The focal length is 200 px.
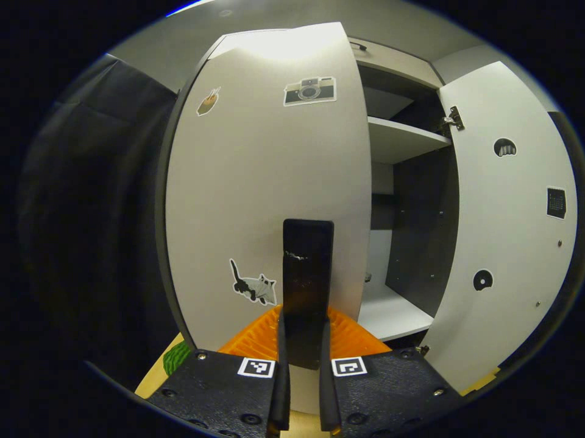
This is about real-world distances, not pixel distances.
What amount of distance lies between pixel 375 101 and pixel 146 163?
2.882ft

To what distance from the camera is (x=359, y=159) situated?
132 millimetres

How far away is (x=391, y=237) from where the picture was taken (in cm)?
54.7

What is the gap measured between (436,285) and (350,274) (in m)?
0.346

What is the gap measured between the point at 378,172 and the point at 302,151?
1.544 ft

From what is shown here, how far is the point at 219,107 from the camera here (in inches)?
6.46

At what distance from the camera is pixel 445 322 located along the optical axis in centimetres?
25.0

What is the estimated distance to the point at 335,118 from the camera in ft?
0.442

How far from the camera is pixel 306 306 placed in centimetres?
10.7

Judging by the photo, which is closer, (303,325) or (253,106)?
(303,325)

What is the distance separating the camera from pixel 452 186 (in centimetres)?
28.1

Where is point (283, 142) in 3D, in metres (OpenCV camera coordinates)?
(-0.008, -0.069, 0.144)

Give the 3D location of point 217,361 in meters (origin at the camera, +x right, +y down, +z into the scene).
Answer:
(-0.036, 0.074, 0.062)

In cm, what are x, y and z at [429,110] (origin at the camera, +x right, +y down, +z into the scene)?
(31.0, -28.9, 29.8)

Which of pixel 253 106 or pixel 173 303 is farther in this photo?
pixel 173 303

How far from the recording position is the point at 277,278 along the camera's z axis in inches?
5.81

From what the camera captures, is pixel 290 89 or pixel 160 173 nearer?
pixel 290 89

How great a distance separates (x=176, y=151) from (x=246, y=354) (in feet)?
0.847

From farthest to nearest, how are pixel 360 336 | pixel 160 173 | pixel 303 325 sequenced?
pixel 160 173
pixel 303 325
pixel 360 336

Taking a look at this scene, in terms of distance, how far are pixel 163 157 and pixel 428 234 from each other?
52.8 cm

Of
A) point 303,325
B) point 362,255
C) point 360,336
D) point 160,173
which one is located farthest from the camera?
point 160,173

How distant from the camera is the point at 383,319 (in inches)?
14.14

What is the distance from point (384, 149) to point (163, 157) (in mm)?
436
